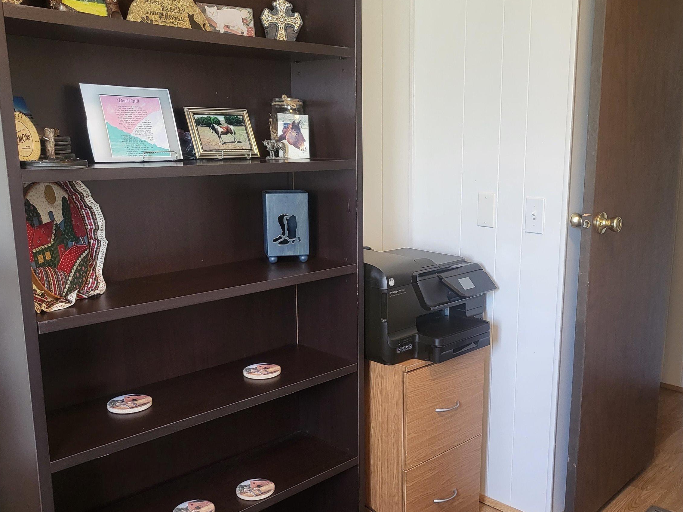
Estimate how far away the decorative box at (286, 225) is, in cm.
205.1
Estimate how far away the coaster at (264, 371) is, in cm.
197.6
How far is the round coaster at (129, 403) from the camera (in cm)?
173.2
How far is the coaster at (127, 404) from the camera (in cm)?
173.2
